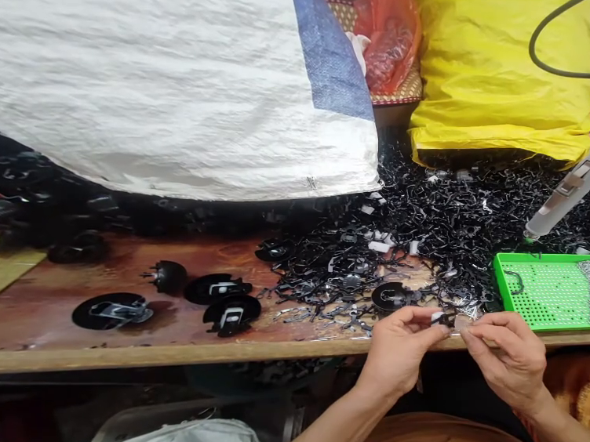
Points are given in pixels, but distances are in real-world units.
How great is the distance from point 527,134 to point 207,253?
0.557 metres

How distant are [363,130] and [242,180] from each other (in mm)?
184

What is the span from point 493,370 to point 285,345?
0.230 m

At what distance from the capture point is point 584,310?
7.64 inches

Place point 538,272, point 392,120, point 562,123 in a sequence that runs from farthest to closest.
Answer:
point 392,120
point 562,123
point 538,272

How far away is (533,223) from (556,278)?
131 millimetres

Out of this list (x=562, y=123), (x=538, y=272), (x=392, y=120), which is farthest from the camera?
(x=392, y=120)

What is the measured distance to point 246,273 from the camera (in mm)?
420

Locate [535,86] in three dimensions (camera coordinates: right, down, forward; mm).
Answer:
(364, -313, 316)

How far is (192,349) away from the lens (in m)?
0.350

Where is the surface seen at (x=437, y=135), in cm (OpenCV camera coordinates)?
(22.0, -20.2, 39.5)

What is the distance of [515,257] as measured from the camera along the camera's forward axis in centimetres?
26.9

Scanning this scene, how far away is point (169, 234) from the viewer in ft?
1.692

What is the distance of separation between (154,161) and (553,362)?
40.55 inches

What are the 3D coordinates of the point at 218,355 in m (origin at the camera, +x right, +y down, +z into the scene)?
(-0.075, 0.192, 0.332)

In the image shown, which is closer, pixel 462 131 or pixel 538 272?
pixel 538 272

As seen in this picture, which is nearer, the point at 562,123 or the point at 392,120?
the point at 562,123

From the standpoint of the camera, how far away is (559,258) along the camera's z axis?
0.249m

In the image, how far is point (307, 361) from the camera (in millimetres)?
702

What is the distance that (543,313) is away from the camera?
0.216m

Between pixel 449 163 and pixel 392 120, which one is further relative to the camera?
pixel 392 120

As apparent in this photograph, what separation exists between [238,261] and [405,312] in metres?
0.272

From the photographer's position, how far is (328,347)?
0.293m
